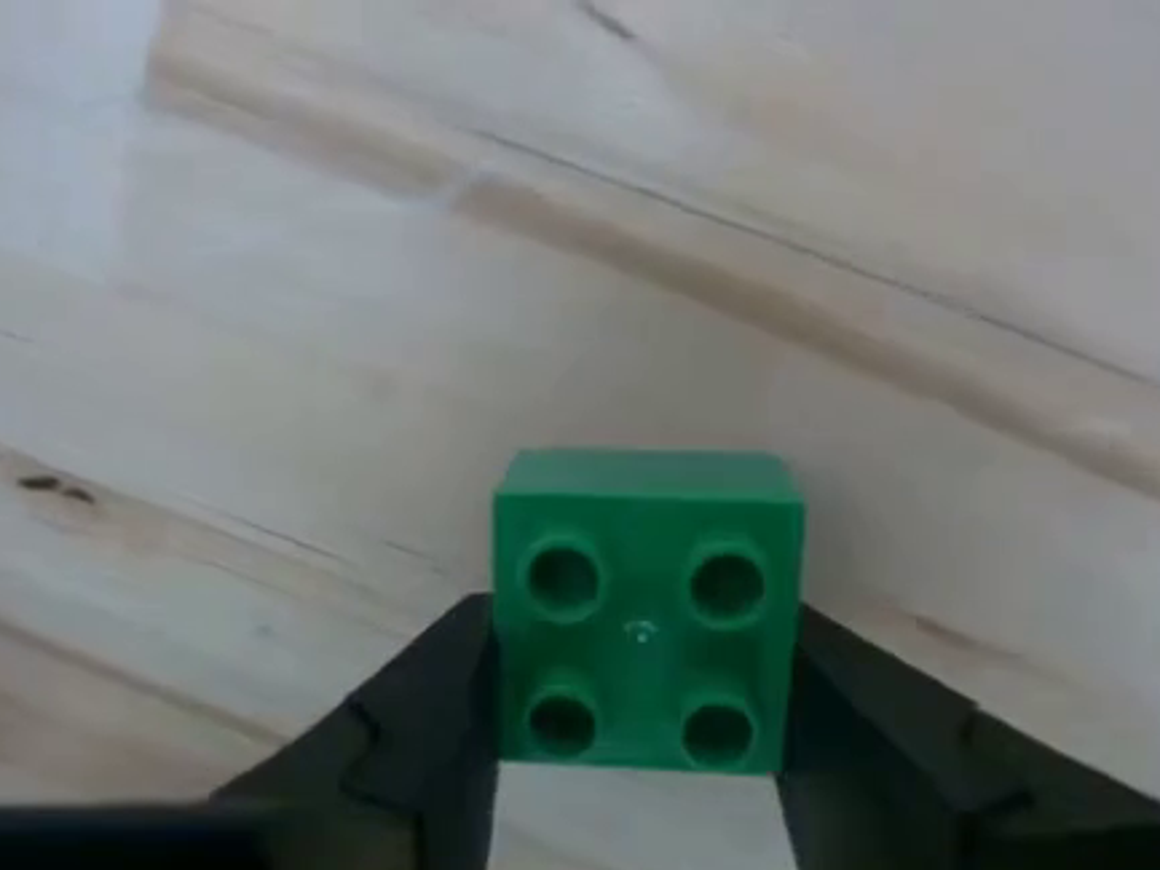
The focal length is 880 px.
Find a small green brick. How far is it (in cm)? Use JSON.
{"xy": [646, 614], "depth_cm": 8.8}
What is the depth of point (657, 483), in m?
0.09
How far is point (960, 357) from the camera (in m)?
0.10
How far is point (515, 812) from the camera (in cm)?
12.1
